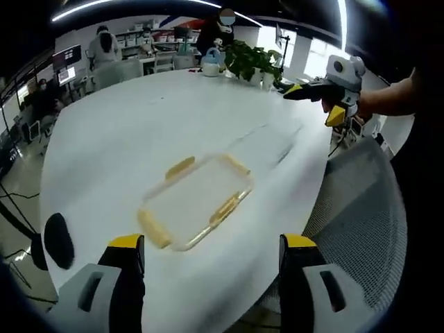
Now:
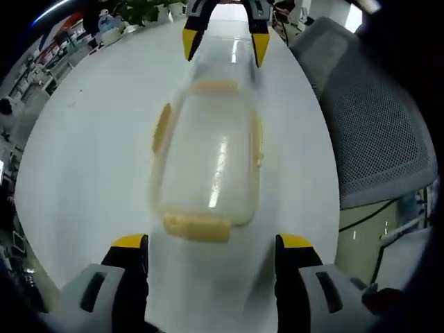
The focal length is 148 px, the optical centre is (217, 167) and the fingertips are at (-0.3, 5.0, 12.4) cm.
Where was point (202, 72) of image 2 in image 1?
[235, 149]
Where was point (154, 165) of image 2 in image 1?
[158, 185]
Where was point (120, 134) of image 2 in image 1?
[156, 152]
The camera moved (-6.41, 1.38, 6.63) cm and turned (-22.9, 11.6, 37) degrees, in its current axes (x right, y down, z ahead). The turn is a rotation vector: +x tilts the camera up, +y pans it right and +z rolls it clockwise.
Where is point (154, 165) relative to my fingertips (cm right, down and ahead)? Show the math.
Same point in image 1: (158, 185)
Lens distortion: small
With the camera's turn undone = (158, 185) rotated by (22.9, -11.6, -37) degrees = (130, 173)
Shift in x = 130 - 154 = -24 px
Pixels from centre = 130 - 217 = -87 px
Depth = (focal length * move right - pixels from centre * move ahead) / shift = (148 * (-6.41) - (-87) * 6.63) / (-24) = (-948.68 - (-576.81)) / (-24) = -371.87 / (-24) = 15.5 cm
Right of the camera ≈ -7.1 cm
Down from the camera ≈ -0.3 cm
Offset = (right, down, depth) - fingertips = (-7.1, -0.3, 15.5) - (-0.3, 5.0, 12.4) = (-6.8, -5.3, 3.1) cm
Between the fingers? no
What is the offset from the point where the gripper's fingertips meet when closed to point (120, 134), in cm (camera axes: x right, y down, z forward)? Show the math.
Same point in image 1: (156, 152)
Lens distortion: too large to triangulate
Estimated depth ≈ 17.5 cm
Right of the camera ≈ -14.1 cm
Down from the camera ≈ -4.8 cm
Offset = (right, down, depth) - fingertips = (-14.1, -4.8, 17.5) - (-0.3, 5.0, 12.4) = (-13.8, -9.8, 5.1) cm
Between the fingers? no
